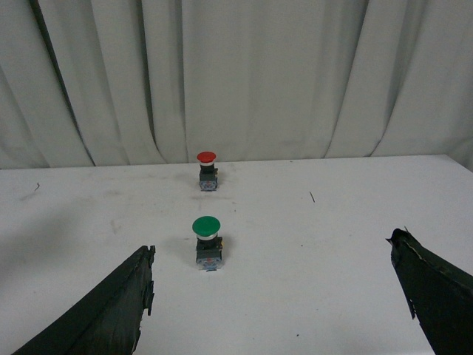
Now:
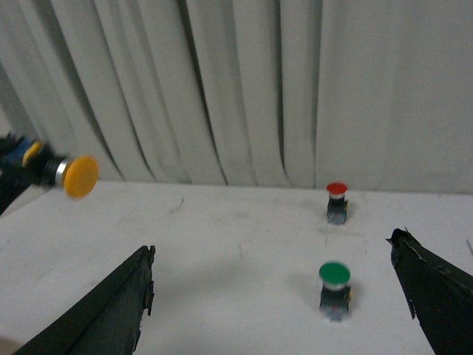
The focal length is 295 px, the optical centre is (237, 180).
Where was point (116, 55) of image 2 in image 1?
out of view
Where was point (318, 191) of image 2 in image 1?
[191, 165]
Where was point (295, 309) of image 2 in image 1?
[174, 269]
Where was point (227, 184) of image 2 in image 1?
[94, 165]
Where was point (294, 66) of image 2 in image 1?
[158, 36]
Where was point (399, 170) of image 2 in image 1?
[259, 140]
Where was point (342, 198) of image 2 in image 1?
[212, 165]
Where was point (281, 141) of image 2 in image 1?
[151, 115]
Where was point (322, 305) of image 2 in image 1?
[198, 259]
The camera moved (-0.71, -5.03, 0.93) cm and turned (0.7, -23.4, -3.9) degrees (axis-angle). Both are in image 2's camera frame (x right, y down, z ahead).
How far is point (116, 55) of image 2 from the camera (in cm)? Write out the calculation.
In image 1: out of view, so can't triangulate
Estimated depth ≈ 64.8 cm
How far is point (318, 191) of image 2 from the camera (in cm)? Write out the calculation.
In image 1: (191, 165)
Lens distortion: small
Corrected for the turn = (191, 165) rotated by (-0.7, 23.4, 3.9) degrees = (314, 169)
Shift in y = 169 − 191 = -22 px
Pixels from centre = 169 − 180 = -11 px
Depth = (focal length × move down − pixels from centre × move ahead) / shift = (295 × (-5.03) − (-11) × 0.93) / (-22) = (-1483.85 − (-10.23)) / (-22) = -1473.62 / (-22) = 67.0 cm
